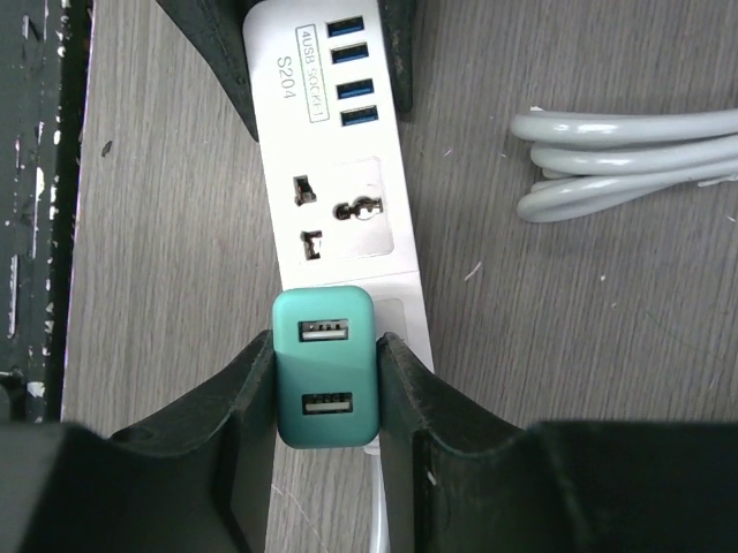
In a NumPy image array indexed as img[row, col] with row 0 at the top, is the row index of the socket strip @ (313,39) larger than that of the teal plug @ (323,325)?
no
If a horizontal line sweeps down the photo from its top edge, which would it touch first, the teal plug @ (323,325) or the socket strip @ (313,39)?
the socket strip
